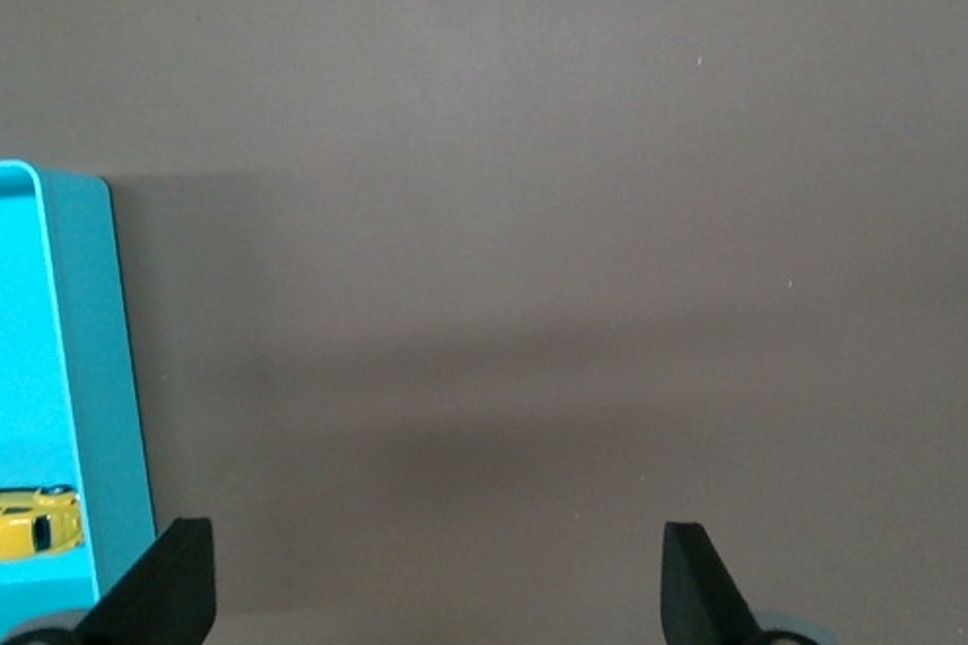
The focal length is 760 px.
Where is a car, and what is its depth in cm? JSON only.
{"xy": [8, 520], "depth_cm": 52.9}
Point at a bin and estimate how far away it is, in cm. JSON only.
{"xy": [112, 355], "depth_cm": 52.7}
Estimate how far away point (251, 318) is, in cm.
55.8
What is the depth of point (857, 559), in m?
0.58
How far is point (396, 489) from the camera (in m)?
0.57
